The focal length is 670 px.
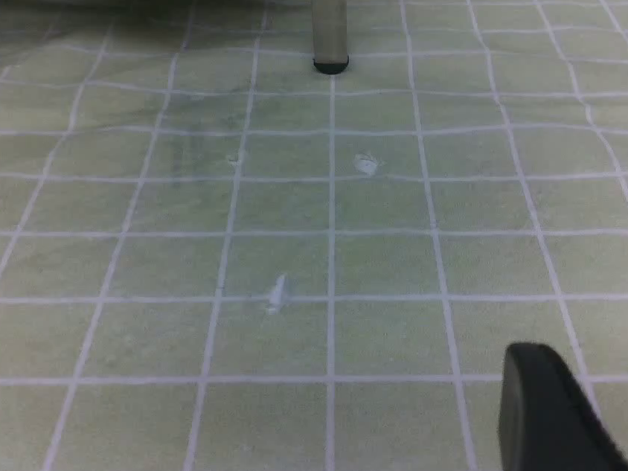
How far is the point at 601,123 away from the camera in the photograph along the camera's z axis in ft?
1.172

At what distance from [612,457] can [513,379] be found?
0.028m

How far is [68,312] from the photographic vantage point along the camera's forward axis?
27.8cm

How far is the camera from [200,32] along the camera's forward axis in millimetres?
437

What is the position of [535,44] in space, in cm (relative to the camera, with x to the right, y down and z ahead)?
(13.6, -11.8, 41.5)

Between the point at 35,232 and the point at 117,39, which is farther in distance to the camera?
the point at 117,39

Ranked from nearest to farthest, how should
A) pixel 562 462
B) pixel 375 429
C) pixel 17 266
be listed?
pixel 562 462
pixel 375 429
pixel 17 266

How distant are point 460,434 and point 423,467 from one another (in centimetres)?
1.9

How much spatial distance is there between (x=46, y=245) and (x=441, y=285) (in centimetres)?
17.6

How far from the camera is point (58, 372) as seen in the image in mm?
258

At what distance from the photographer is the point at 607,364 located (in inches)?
9.98

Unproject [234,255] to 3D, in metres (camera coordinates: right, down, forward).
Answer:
(-0.035, 0.009, 0.298)

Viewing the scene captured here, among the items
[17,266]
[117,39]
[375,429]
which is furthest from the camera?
[117,39]

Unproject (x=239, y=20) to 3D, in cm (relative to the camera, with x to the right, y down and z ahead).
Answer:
(-4.9, -14.2, 44.7)

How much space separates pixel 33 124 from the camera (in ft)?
1.217

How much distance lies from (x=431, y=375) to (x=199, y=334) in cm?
9.2

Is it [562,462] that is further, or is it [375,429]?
[375,429]

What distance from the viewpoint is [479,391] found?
0.811ft

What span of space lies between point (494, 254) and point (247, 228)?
111mm

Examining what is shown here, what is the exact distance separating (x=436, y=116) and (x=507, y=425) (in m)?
0.270

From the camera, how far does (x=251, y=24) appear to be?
443 mm

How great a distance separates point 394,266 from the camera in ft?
0.954

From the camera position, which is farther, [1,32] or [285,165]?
[1,32]
